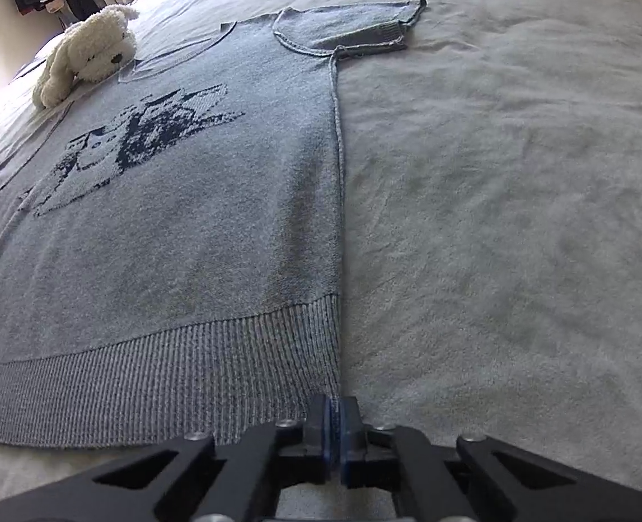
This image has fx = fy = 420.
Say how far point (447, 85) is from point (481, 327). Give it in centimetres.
Approx. 19.7 cm.
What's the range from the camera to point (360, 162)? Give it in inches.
Approx. 9.4 in.
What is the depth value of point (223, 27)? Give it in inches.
Approx. 20.3 in.
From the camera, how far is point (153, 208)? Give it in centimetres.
Approx. 26.6 cm.
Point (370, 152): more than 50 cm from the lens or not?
No.
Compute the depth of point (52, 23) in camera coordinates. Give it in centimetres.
Approx. 194.0 cm.
